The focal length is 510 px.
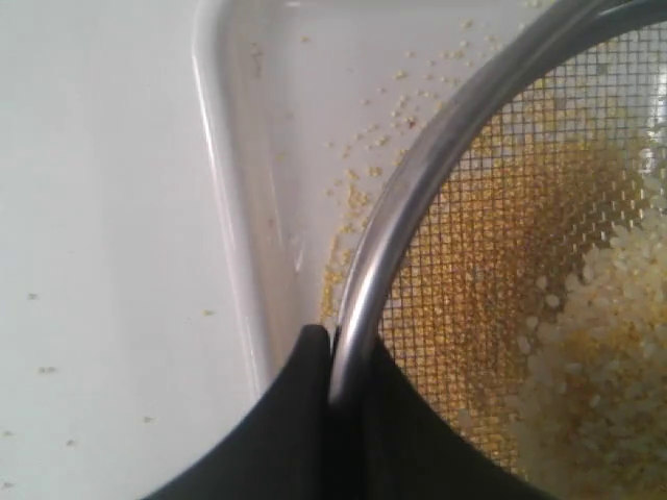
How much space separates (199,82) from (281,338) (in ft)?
0.275

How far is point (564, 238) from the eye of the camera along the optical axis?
0.539 ft

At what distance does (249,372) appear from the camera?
0.170 m

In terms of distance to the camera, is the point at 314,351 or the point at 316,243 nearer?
the point at 314,351

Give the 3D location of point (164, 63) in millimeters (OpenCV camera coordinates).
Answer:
(-50, -49, 154)

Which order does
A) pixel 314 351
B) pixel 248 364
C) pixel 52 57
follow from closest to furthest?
pixel 314 351 → pixel 52 57 → pixel 248 364

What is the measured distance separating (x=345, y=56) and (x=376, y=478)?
0.432 feet

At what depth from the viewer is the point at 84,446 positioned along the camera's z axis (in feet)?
0.526

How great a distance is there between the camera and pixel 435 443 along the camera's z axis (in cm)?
7.2

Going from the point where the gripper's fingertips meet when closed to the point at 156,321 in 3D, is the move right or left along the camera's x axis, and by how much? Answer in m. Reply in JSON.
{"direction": "left", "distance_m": 0.057}

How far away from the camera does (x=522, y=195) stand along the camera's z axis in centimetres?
16.4

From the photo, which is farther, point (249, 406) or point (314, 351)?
point (249, 406)

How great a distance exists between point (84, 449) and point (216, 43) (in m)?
0.131

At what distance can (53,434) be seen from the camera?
0.158 meters

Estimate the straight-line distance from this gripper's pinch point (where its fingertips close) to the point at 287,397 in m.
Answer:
0.036

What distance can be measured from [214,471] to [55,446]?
0.122 meters

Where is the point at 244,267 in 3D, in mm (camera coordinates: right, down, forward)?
(-28, 13, 161)

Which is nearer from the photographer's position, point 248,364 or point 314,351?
point 314,351

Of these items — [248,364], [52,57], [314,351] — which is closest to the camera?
[314,351]

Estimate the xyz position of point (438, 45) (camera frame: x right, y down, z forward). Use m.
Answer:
(0.035, -0.060, 0.170)

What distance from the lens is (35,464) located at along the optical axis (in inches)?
6.20

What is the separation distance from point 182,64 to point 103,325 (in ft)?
0.272

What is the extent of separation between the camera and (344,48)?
0.536 ft

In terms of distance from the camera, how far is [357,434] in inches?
3.51

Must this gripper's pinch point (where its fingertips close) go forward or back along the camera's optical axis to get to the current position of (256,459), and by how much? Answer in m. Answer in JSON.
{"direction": "back", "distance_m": 0.052}

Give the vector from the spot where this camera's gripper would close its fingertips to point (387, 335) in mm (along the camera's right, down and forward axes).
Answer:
(16, 3, 45)

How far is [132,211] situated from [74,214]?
16 millimetres
